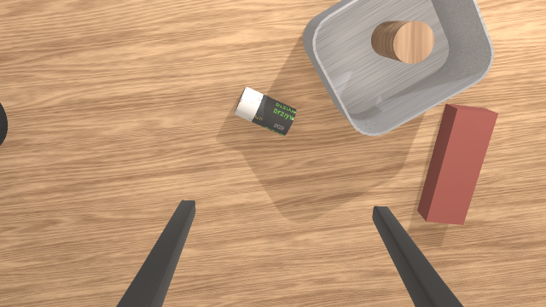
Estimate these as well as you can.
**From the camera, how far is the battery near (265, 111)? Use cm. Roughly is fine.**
41 centimetres.

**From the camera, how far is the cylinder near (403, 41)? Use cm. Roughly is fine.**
34 centimetres.

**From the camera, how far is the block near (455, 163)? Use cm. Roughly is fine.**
44 centimetres.

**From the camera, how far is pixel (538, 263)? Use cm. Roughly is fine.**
52 centimetres.

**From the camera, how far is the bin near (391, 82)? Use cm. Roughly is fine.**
43 centimetres.

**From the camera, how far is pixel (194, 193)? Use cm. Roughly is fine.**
47 centimetres.

